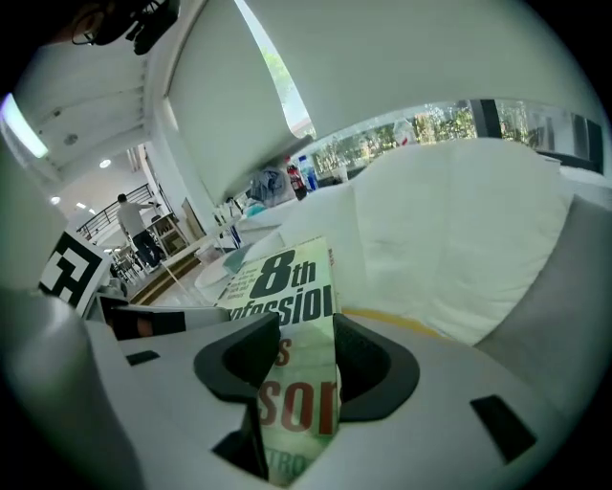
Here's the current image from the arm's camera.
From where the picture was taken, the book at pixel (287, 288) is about 0.138 m away.
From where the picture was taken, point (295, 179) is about 0.738 m away.
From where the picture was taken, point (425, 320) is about 0.211 m away.
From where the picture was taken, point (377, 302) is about 0.290 m away.
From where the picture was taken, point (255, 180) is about 0.928 m away.
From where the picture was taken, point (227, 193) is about 1.401 m away.
